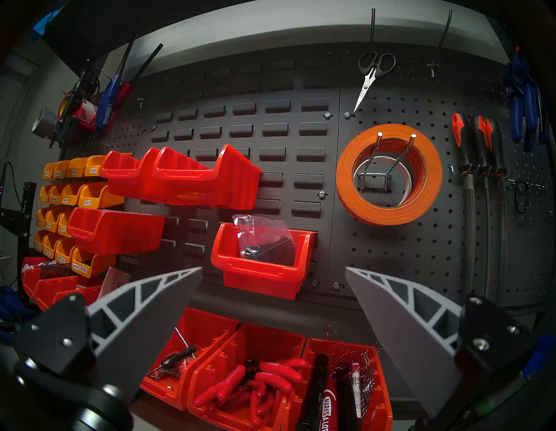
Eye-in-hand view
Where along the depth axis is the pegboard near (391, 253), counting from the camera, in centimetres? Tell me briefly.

I'd say 32.7 centimetres.

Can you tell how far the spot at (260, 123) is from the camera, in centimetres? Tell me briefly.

Close to 41.9 centimetres.

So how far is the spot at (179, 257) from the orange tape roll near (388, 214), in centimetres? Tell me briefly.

39.2 centimetres

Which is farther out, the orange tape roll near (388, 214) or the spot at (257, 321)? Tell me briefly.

Looks like the spot at (257, 321).

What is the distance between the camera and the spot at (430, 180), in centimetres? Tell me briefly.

20.9 centimetres from the camera.

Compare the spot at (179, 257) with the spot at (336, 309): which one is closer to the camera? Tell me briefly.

The spot at (336, 309) is closer to the camera.

